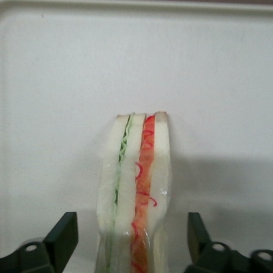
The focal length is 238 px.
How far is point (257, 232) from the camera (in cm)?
22.4
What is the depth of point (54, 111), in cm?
21.8
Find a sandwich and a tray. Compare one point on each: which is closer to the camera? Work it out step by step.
Sandwich: pixel (135, 202), depth ≈ 15.5 cm
Tray: pixel (248, 85), depth ≈ 21.0 cm
Depths: 15.5 < 21.0
Closer: sandwich
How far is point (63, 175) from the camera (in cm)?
22.5
